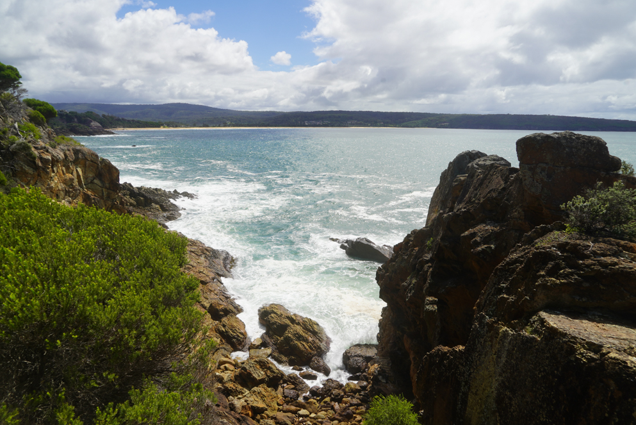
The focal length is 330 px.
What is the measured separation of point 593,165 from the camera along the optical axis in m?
9.84

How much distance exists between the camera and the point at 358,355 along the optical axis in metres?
16.2

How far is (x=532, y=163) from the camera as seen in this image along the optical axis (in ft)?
34.4

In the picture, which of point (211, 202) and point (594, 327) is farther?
point (211, 202)

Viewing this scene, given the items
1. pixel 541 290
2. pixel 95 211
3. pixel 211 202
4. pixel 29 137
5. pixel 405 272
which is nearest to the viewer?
pixel 541 290

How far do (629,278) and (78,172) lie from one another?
31.3 meters

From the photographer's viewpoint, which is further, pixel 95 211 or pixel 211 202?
pixel 211 202

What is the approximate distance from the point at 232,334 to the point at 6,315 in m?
10.4

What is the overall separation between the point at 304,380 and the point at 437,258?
26.3 ft

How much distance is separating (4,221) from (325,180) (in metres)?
53.5

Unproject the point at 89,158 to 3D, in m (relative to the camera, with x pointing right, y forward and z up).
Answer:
(-18.85, 26.77, 4.49)

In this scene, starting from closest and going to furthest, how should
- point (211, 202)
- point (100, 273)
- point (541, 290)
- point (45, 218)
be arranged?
point (541, 290), point (100, 273), point (45, 218), point (211, 202)

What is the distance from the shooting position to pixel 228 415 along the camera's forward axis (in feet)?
32.8

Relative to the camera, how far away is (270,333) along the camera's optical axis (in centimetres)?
1697

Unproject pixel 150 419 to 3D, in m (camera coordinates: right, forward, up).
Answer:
(-3.48, 6.71, -4.30)

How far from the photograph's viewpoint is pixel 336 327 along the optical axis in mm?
18955

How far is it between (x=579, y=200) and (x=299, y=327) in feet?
43.3

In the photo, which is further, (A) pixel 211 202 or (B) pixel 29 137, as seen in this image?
(A) pixel 211 202

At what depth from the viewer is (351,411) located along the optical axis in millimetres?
12209

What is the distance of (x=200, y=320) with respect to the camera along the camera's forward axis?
9884 mm

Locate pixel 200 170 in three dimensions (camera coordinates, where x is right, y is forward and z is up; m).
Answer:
(-23.55, 64.83, 8.29)

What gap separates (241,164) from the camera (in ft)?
251

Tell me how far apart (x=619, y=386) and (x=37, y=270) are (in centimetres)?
1189
